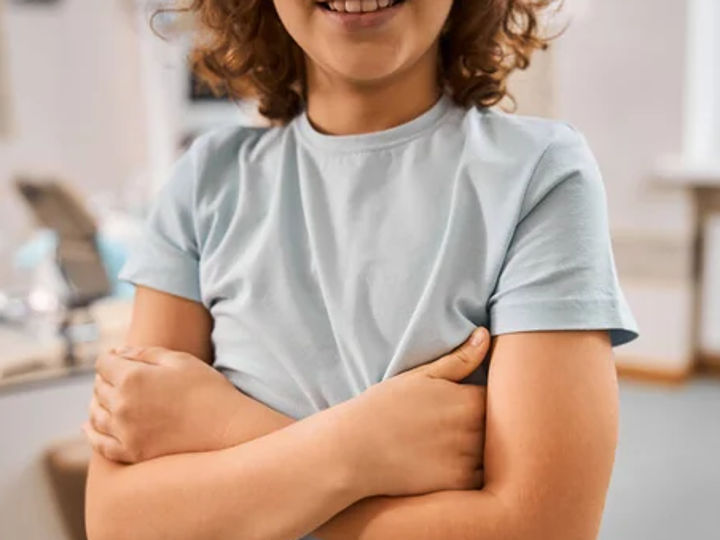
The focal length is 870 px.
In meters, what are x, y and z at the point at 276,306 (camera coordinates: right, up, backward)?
(-0.07, -0.03, -0.68)

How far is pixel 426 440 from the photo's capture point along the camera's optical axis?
24.0 inches

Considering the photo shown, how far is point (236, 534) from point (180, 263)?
0.78 feet

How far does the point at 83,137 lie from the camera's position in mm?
4718

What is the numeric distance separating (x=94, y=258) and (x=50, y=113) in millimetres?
2747

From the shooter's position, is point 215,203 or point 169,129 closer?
point 215,203

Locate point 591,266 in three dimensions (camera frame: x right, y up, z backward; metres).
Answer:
(0.17, 0.00, -0.62)

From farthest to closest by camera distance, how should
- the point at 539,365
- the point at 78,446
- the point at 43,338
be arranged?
1. the point at 43,338
2. the point at 78,446
3. the point at 539,365

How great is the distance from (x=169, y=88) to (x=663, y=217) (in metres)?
2.85

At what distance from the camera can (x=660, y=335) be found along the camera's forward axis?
3.54 metres

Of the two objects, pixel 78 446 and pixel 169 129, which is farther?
pixel 169 129

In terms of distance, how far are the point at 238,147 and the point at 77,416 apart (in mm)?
900

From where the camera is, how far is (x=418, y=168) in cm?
68

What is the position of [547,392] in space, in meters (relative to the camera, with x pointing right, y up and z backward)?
(0.13, -0.08, -0.59)

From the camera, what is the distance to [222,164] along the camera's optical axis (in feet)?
2.50

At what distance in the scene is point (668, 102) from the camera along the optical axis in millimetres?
3473

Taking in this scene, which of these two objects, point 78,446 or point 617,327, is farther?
point 78,446

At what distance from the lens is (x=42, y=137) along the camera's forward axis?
4.58 meters

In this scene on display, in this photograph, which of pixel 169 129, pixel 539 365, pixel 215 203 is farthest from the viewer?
pixel 169 129

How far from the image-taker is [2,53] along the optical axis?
4442 millimetres

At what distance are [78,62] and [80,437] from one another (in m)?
3.64

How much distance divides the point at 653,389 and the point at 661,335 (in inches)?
9.8

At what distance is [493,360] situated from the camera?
623 millimetres
